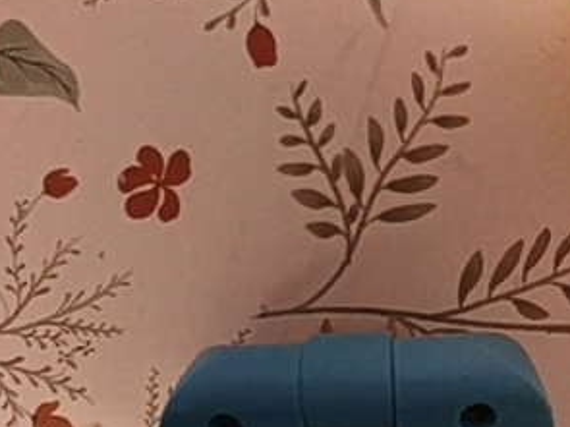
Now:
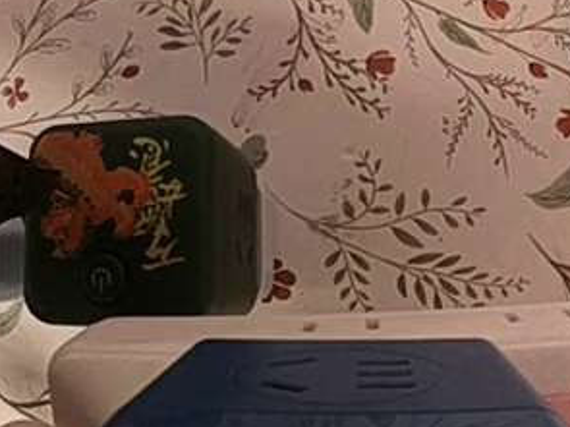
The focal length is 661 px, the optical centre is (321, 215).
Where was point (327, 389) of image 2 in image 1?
out of view
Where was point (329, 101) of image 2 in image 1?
out of view
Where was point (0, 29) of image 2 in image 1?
out of view
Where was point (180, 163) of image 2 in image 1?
out of view
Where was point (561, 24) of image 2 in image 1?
out of view
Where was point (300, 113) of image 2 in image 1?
out of view
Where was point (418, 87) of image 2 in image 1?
out of view
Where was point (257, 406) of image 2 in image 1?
out of view
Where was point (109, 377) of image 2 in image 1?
out of view
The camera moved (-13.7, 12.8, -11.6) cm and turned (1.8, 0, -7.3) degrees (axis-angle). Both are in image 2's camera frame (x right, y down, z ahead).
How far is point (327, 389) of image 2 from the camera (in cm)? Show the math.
Same point in image 1: out of view, so can't triangulate
Depth by eye ~ 8.6 cm
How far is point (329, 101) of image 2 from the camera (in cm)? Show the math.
Same point in image 1: out of view, so can't triangulate
Depth by eye ~ 25.4 cm
